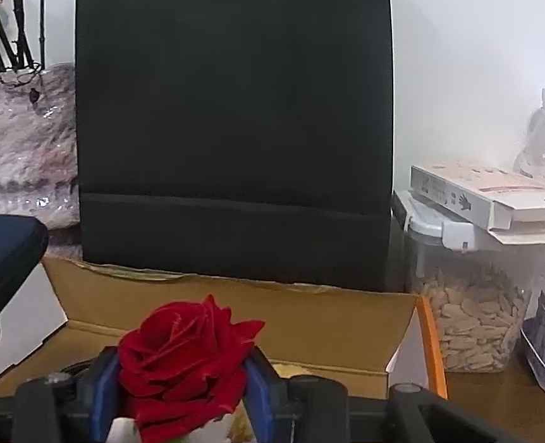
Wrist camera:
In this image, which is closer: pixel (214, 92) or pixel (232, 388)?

Pixel (232, 388).

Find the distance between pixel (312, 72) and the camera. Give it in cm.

29.9 centimeters.

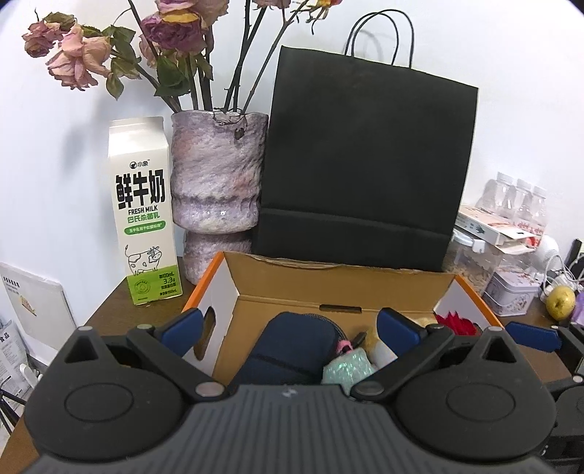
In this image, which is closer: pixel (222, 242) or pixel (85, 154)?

Pixel (222, 242).

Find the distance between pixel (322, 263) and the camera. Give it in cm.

32.9 centimeters.

